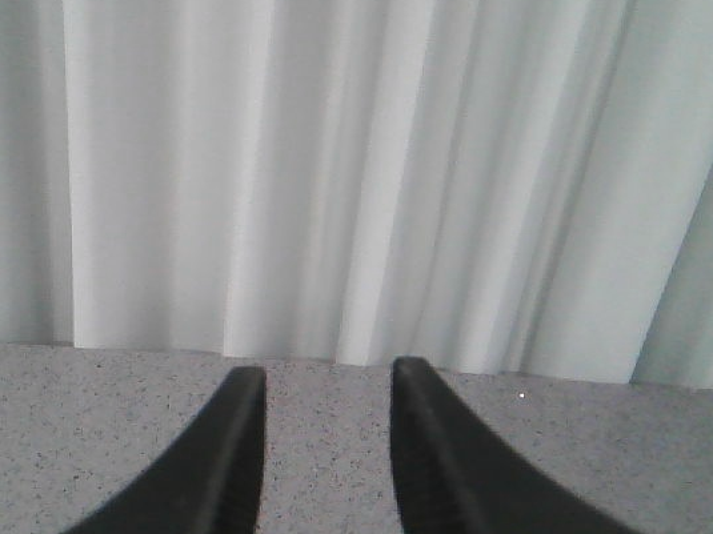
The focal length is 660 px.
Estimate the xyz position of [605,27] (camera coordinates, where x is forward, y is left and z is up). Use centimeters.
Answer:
(58.3, -21.7, 21.0)

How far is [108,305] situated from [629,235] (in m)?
0.52

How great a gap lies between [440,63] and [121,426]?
41.4 cm

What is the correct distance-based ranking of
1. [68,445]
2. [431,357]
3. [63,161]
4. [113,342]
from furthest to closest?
[431,357]
[113,342]
[63,161]
[68,445]

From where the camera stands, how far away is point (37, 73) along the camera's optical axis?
563mm

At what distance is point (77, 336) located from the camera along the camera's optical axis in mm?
639

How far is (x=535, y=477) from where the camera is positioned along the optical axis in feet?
0.27

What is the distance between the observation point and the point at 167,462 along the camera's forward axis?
8.4 centimetres

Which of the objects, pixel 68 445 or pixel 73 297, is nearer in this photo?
pixel 68 445

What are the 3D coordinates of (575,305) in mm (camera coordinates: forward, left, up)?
(711, -229, -40)

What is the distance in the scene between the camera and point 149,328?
689mm

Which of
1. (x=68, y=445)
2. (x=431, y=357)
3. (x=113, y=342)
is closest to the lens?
(x=68, y=445)

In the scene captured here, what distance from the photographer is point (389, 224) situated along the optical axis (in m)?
0.63

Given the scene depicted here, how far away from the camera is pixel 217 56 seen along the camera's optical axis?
1.834ft

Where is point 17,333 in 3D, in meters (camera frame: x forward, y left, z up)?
(0.657, 0.341, -0.067)

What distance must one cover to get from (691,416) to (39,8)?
0.72 m

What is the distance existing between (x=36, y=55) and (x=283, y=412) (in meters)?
0.38

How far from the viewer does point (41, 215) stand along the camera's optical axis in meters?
0.63

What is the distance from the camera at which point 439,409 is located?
98 millimetres

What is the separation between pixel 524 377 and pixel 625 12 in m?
0.37

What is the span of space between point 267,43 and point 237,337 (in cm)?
29.3

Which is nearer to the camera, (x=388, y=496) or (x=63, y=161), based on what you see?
(x=388, y=496)
